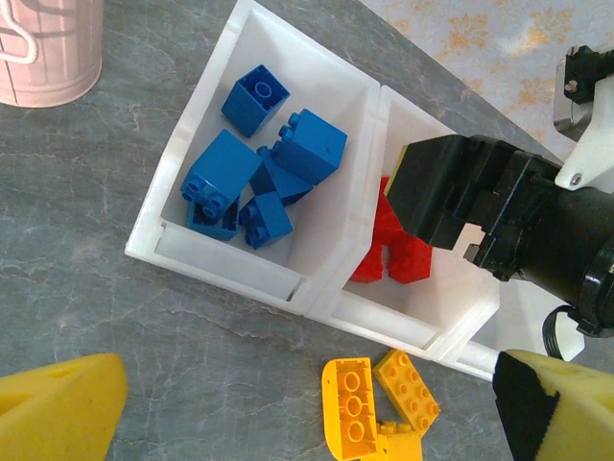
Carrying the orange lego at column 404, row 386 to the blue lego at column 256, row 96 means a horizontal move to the left in the frame.
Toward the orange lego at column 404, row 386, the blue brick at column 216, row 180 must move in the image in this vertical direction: down.
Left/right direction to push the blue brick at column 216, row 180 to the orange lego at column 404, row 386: right.
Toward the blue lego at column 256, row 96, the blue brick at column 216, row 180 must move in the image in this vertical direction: up.
